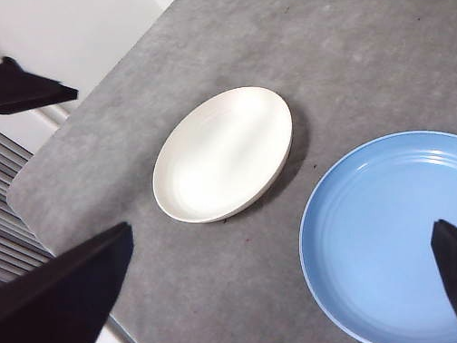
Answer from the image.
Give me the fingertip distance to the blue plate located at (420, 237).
27.4 cm
